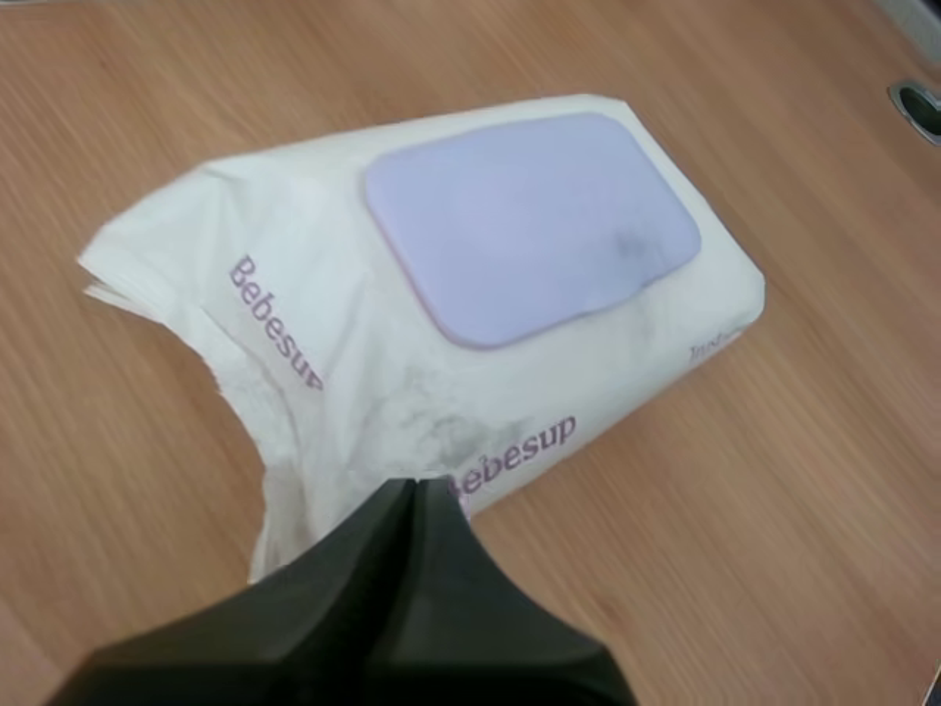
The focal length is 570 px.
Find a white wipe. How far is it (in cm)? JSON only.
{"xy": [259, 256], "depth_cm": 15.6}
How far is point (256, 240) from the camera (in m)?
0.16
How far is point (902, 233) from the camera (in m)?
0.41
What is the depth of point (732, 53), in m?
0.43
